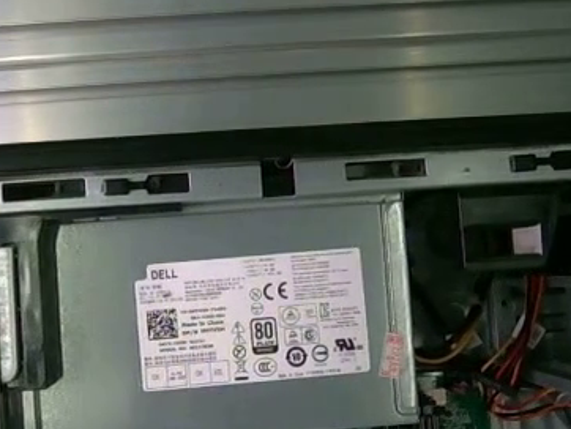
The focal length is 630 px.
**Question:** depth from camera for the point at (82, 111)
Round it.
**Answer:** approx. 0.36 meters

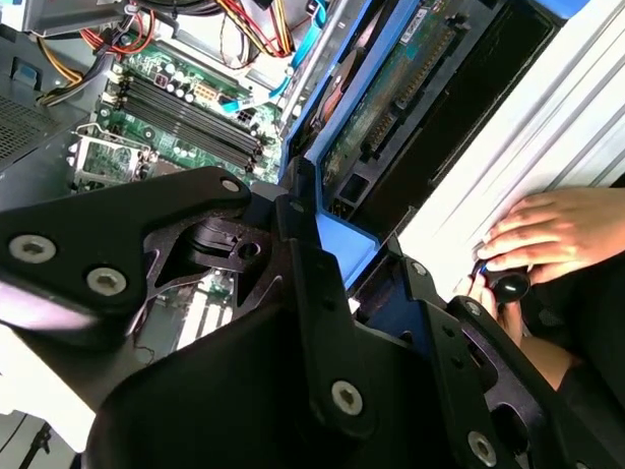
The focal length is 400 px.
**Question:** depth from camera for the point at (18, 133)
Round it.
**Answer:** approx. 0.31 meters

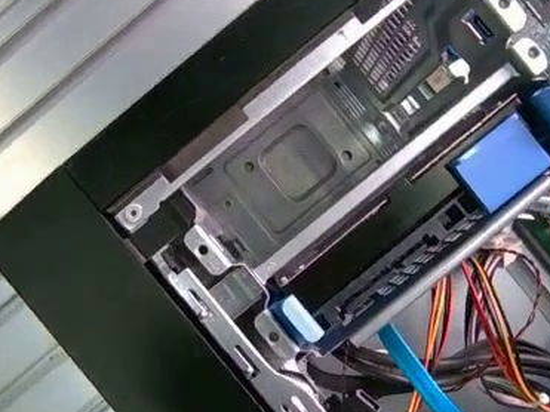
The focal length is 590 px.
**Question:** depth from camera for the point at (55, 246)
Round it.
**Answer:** approx. 0.17 meters

